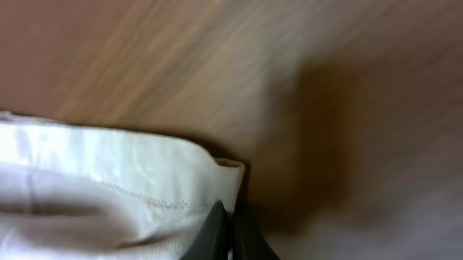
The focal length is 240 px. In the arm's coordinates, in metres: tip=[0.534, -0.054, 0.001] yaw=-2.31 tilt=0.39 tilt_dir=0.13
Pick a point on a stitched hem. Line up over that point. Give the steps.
Stitched hem: at (108, 180)
Going straight down, the gripper lands at: (235, 204)
Offset right in the image ~ -0.070 m
Offset up in the image ~ 0.001 m
Image right, in the arm's axes = (cos(yaw), sin(yaw)) = (cos(-2.31), sin(-2.31)) = (-0.674, -0.739)
Image up, in the arm's axes = (-sin(yaw), cos(yaw)) = (0.739, -0.674)
Move = offset right * image right + offset up * image up = -0.070 * (-0.674, -0.739) + 0.001 * (0.739, -0.674) = (0.048, 0.051) m
New position = tip + move = (0.534, -0.054) + (0.048, 0.051) = (0.582, -0.003) m
Length of the move = sqrt(0.048**2 + 0.051**2) = 0.070 m
Already lined up (within 0.02 m)? 0.070 >= 0.02, so no
